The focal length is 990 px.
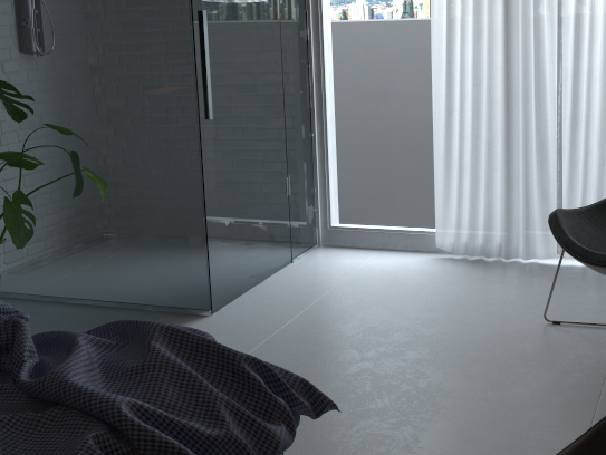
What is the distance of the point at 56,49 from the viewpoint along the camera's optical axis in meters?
4.21

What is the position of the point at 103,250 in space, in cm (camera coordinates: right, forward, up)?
(-87, 436, -10)

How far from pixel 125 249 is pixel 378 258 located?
1332mm

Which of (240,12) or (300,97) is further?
(300,97)

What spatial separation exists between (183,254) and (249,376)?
7.34 feet

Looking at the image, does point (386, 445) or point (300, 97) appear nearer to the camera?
point (386, 445)

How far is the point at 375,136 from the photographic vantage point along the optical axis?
5069 mm

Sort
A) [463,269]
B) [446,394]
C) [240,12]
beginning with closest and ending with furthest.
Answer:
[446,394] → [240,12] → [463,269]

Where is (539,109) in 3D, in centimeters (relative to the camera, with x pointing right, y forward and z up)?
(111, 455, 55)

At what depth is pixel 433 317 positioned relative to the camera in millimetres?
4038

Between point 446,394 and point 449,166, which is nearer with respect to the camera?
point 446,394

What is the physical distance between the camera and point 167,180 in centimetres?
415

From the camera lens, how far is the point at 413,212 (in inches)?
200

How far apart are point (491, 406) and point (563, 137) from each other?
185cm

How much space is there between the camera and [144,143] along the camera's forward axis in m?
4.15

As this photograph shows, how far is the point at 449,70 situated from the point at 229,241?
1.35 metres

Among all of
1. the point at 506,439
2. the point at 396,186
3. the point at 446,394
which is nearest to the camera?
the point at 506,439

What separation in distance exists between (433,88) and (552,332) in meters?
1.49

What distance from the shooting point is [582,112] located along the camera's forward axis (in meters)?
4.53

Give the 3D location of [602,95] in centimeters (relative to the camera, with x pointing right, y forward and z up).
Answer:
(137, 443, 60)

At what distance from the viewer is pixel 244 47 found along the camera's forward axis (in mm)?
4358

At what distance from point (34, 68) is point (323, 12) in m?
1.50

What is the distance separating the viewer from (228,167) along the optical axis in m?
4.27
